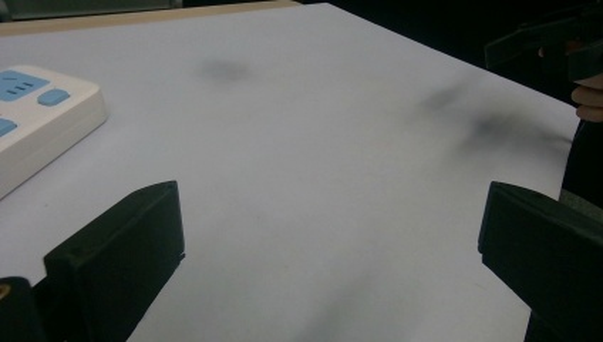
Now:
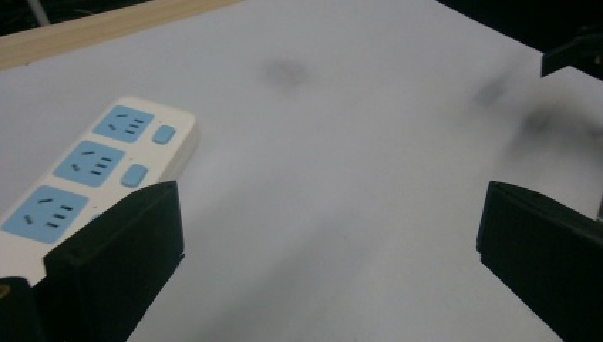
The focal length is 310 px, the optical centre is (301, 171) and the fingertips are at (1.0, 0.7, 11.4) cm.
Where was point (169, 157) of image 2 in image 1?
[51, 118]
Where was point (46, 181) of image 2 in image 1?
out of view
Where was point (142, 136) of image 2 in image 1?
[26, 96]
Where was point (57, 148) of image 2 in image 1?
out of view
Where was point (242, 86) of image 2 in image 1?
[173, 77]
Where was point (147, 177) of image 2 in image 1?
[14, 131]
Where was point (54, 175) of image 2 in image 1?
out of view
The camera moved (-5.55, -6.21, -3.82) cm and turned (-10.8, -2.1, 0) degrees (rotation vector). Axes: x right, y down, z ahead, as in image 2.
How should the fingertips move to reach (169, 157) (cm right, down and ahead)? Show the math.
In image 1: (51, 118)
Lens distortion: small
Corrected for the turn = (51, 118) rotated by (10.8, 2.1, 0) degrees = (57, 58)
Parallax in x = 57 - 169 = -112 px
Pixels from centre = 57 - 301 = -244 px
Depth = (focal length · move right - pixels from centre · move ahead) / parallax = (310 · (-5.55) - (-244) · (-3.82)) / (-112) = (-1720.5 - 932.08) / (-112) = -2652.58 / (-112) = 23.7 cm
Right of the camera = (x - centre x) · depth / focal length = (169 - 301) · 23.7 / 310 = -10.1 cm
Down from the camera = (y - centre y) · depth / focal length = (157 - 171) · 23.7 / 310 = -1.1 cm
From the fingertips = (right, down, depth) - fingertips = (-10.1, -1.1, 23.7) - (1.0, 0.7, 11.4) = (-11.1, -1.8, 12.3) cm
Is that point where the fingertips would close? no
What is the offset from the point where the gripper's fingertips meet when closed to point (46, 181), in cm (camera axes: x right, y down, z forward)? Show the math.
In image 1: out of view, so can't triangulate
Estimated depth ≈ 20.3 cm
Right of the camera ≈ -17.0 cm
Down from the camera ≈ 0.7 cm
From the fingertips = (right, down, depth) - fingertips = (-17.0, 0.7, 20.3) - (1.0, 0.7, 11.4) = (-18.0, 0.0, 8.9) cm
Is that point where the fingertips would close? no
